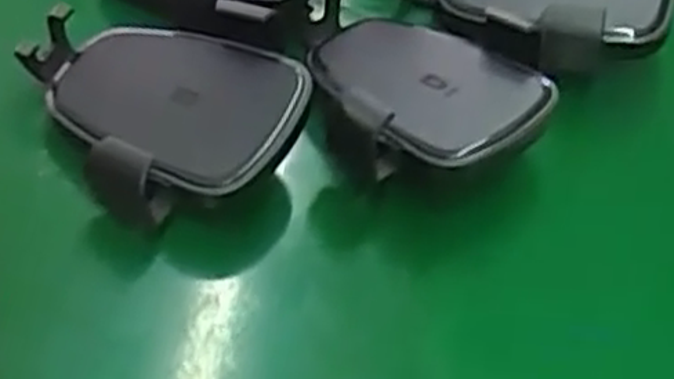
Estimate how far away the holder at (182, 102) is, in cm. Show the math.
Endpoints: (14, 49), (306, 114)
Real size ≈ 11.8 cm
Size in the image = √((306 − 14)² + (114 − 49)²) = 299 px
Focal length ≈ 1000 px
Depth = focal length × real size / size in the image = 1000 × 11.8 / 299 = 39.5 cm
